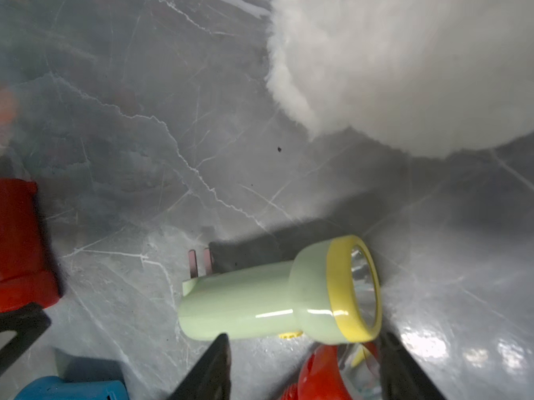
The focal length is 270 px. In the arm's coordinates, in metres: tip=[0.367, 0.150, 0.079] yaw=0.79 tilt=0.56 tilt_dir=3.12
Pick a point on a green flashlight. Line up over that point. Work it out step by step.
Green flashlight: pixel (316, 294)
Going straight down, the gripper lands at: (319, 319)
Error right in the picture ≈ -0.002 m
Error up in the picture ≈ 0.009 m
Picture right, in the arm's axes = (cos(yaw), sin(yaw)) = (cos(0.79), sin(0.79)) = (0.704, 0.710)
Picture up, in the arm's axes = (-sin(yaw), cos(yaw)) = (-0.710, 0.704)
Move = error right × picture right + error up × picture up = -0.002 × (0.704, 0.710) + 0.009 × (-0.710, 0.704) = (-0.008, 0.005) m
Goal = tip + move = (0.367, 0.150) + (-0.008, 0.005) = (0.359, 0.155) m
Distance to move = √((-0.008)² + 0.005²) = 0.009 m
Lined up before the move (within 0.02 m)? 0.009 < 0.02, so yes
